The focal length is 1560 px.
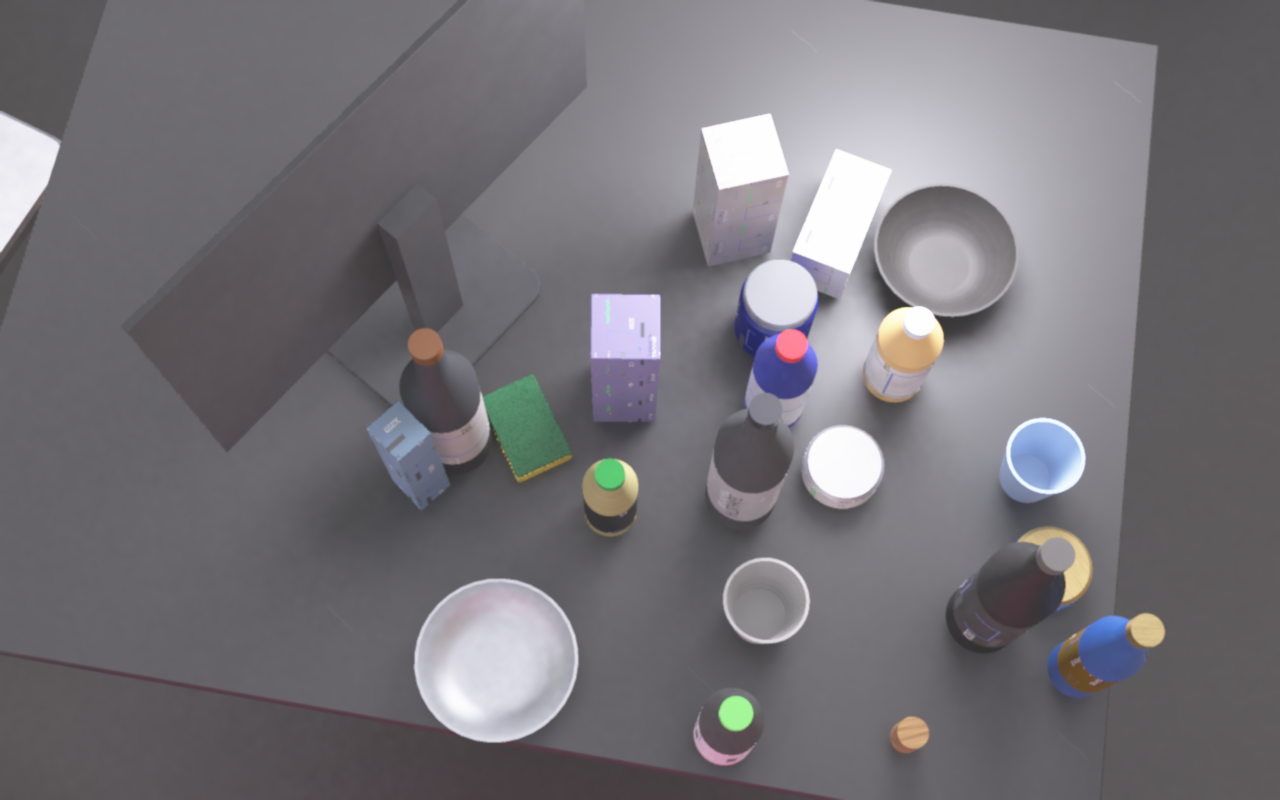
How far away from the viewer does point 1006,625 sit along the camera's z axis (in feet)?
4.87

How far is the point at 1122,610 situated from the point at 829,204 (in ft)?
3.86

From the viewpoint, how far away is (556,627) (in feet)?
5.28

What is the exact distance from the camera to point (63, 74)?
284.6cm

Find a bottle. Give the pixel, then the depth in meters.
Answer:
(784, 373), 1.561 meters

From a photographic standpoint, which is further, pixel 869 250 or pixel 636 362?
pixel 869 250

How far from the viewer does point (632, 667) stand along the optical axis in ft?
5.32

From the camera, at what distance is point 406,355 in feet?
5.62

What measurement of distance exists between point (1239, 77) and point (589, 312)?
1697mm

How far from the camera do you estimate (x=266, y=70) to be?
6.017 feet

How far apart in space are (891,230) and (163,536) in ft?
2.82

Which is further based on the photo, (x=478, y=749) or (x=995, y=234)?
(x=478, y=749)

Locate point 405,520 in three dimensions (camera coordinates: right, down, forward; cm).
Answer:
(-25.0, 12.8, 166.6)

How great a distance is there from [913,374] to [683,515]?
11.22 inches

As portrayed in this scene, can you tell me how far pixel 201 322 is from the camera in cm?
131.7

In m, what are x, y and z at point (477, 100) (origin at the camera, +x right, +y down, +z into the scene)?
(-0.153, -0.282, 1.472)

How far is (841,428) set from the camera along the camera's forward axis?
5.474 feet
